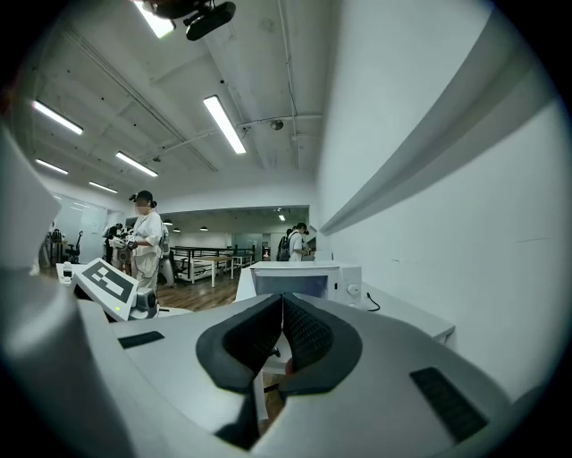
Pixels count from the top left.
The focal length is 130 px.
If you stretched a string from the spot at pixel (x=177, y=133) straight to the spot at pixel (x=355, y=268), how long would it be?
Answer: 366.9 cm
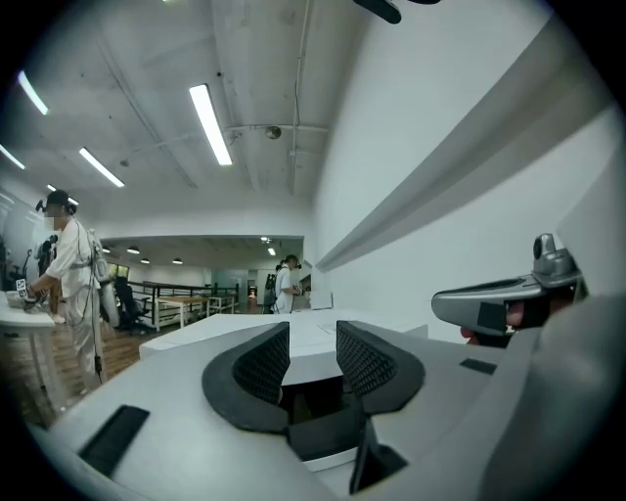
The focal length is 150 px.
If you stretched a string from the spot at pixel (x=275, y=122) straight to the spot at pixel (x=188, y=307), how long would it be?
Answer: 487.9 cm
